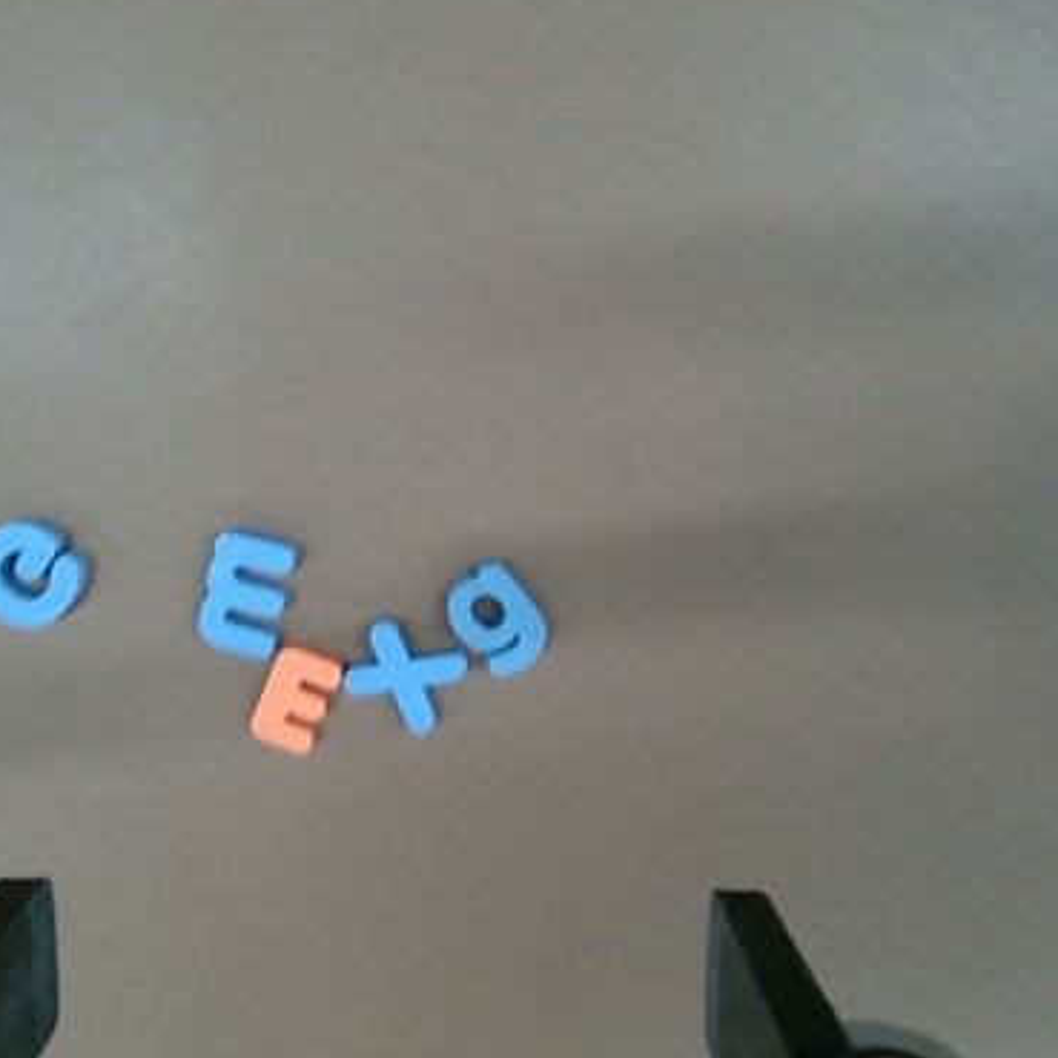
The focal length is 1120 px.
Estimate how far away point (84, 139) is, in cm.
31.4
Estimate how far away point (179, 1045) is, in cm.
37.9
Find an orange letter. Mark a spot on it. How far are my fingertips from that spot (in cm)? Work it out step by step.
Where the fingertips would meet: at (383, 942), depth ≈ 16.4 cm
Orange letter: at (293, 698), depth ≈ 34.3 cm
Forward = object depth − fingertip depth = 34.3 − 16.4 = 17.9 cm
Right of the fingertips ≈ -3.9 cm
Down from the fingertips ≈ -0.8 cm
Distance = √(forward² + right² + down²) = √(17.9² + (-3.9)² + (-0.8)²) = 18.3 cm
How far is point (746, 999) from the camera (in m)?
0.129
